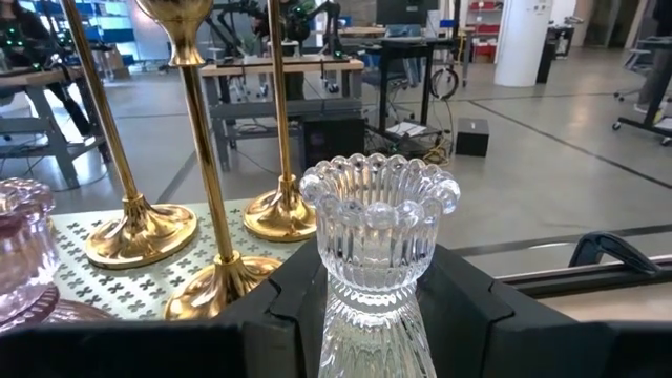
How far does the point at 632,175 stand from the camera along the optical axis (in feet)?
8.411

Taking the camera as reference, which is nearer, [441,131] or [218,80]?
[218,80]

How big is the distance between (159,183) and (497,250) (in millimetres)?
2429

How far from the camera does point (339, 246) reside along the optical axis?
0.082 metres

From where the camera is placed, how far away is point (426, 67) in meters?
3.137

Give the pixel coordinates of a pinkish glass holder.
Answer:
[23,257]

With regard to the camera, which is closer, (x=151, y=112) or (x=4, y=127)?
(x=4, y=127)

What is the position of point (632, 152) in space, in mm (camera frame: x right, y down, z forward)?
(2563, -345, 2936)

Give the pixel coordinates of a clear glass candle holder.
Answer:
(376,236)

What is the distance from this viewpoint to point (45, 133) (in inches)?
98.50

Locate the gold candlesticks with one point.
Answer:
(203, 156)

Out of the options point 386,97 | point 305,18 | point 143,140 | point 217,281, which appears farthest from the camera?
point 143,140

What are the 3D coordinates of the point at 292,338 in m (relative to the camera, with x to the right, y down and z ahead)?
(-0.008, 0.026, 0.060)

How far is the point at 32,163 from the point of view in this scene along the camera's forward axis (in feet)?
9.821

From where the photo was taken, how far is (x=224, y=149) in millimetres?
2810

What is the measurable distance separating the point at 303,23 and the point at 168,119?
8.074ft

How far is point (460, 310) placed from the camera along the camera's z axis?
0.072 meters

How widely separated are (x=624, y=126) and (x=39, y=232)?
4.674 meters

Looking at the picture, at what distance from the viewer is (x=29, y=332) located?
3.5 centimetres

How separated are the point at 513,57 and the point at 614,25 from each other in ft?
8.270
